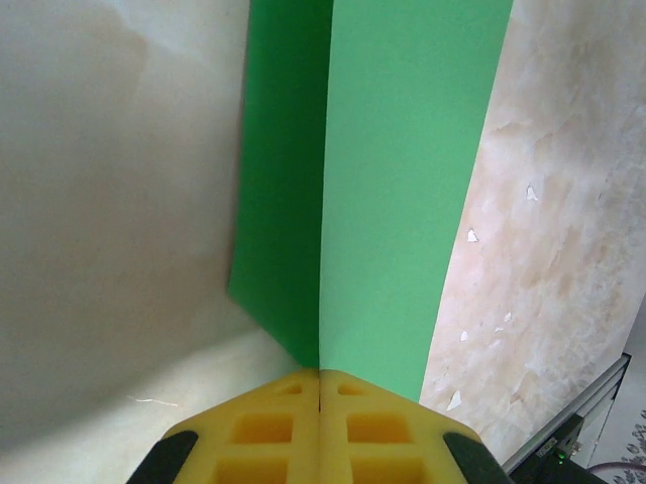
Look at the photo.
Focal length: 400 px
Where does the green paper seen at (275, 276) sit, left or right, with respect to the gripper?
left
